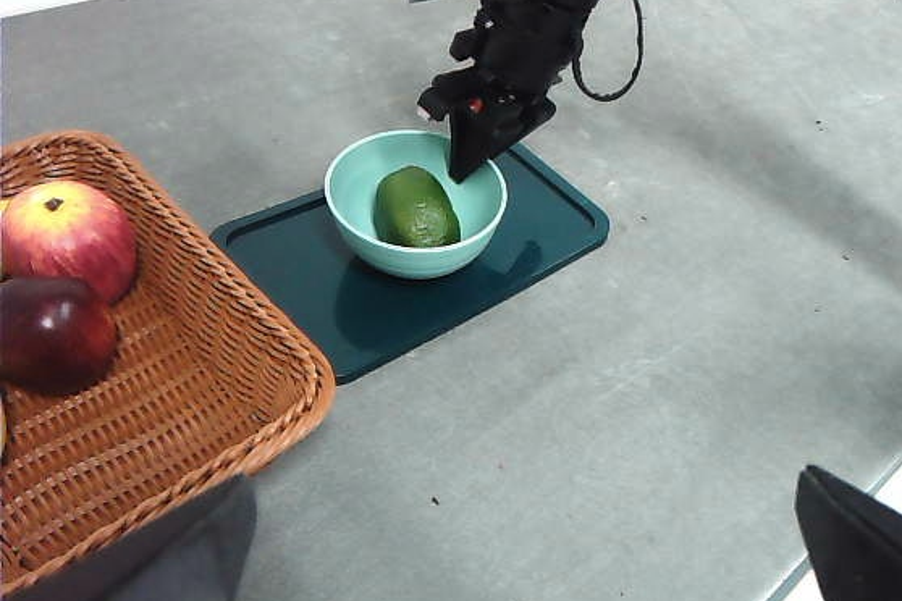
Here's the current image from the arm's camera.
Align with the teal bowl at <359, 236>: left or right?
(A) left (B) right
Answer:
(A)
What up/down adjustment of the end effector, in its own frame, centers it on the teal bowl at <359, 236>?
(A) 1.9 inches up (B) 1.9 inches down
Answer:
(B)
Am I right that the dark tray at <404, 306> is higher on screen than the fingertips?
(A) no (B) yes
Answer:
(B)
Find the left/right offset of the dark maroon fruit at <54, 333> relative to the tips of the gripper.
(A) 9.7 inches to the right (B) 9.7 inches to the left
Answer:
(B)
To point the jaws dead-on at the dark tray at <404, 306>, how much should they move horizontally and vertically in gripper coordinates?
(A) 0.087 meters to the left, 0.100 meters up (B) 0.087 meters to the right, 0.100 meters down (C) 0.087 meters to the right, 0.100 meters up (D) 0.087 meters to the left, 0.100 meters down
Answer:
(D)
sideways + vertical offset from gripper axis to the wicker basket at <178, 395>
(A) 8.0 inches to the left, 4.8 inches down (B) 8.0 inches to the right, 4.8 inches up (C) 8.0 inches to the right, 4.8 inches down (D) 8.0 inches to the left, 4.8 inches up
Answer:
(A)
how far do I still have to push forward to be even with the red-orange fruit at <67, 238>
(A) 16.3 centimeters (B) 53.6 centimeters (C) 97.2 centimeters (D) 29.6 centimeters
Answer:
(D)
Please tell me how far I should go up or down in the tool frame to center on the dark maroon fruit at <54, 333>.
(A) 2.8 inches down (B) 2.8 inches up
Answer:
(A)
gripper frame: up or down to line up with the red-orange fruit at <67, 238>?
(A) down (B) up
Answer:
(A)
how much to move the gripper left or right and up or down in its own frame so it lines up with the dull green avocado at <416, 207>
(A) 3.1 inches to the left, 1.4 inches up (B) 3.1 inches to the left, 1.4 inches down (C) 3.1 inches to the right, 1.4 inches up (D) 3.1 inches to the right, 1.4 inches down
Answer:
(B)
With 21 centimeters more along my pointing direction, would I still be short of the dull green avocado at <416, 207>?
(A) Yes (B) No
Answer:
(A)
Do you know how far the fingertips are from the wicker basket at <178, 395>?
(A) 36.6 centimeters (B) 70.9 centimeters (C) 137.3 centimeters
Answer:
(A)
